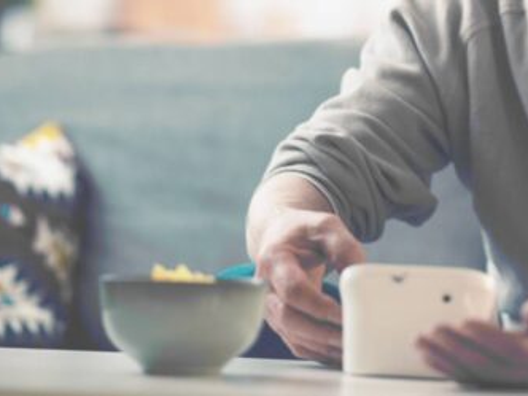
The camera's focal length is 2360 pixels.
Query: At what distance from the camera does the dark gray bowl seen at (182, 322) appear?
1. 9.9ft
2. 15.6ft
3. 24.5ft
4. 6.3ft
Result: 4.
Query: Tell me how far into the scene the white monitor device sits, measured from the camera.
1. 6.5ft
2. 3.9ft
Result: 1.
Query: what is distance of point (137, 295) to the camera
1. 6.3ft
2. 13.0ft
3. 54.7ft
4. 26.7ft
Result: 1.
Query: Could you estimate how far point (396, 315) is from the camera?
1. 6.5ft
2. 22.5ft
3. 3.5ft
4. 12.1ft
Result: 1.
Query: Check: point (454, 156) nearer than 5ft to camera?
1. Yes
2. No
Result: 2.
Query: How far from the camera would you say point (438, 66) is?
1. 2.2ft
2. 9.2ft
3. 4.5ft
4. 18.6ft
Result: 2.
Query: Report the point-to-point distance between the white monitor device seen at (406, 314) and the dark gray bowl seen at (182, 322).
1. 0.3ft
2. 0.6ft
Result: 2.
